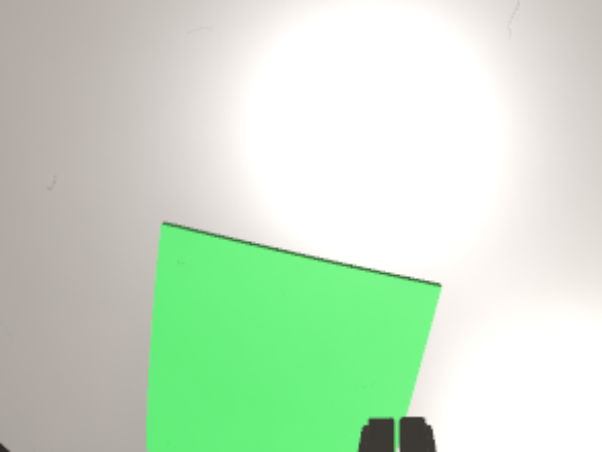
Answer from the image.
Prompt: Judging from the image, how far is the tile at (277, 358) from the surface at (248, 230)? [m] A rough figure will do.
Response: Best guess: 0.05m.

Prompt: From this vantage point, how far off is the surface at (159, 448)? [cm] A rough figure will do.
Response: I'd say 26cm.

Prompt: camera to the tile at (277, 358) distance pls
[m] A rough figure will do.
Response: Depth: 0.23m.

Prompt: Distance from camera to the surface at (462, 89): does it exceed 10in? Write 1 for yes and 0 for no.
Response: 0

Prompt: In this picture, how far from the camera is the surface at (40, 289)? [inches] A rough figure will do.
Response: Maybe 10in.

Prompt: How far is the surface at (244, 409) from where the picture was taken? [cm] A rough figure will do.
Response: Close to 24cm.

